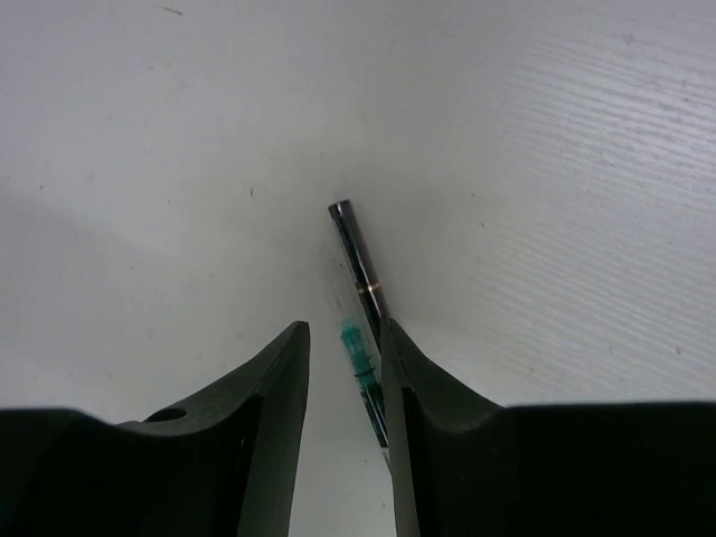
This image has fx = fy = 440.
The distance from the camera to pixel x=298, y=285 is 19.0 centimeters.
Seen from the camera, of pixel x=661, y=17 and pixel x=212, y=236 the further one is pixel x=212, y=236.
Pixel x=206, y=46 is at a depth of 18.1 centimeters.
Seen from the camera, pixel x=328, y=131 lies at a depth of 17.3 centimeters.
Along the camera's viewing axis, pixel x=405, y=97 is 16.2 centimeters out.
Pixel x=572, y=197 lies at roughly 15.3 centimeters from the camera.
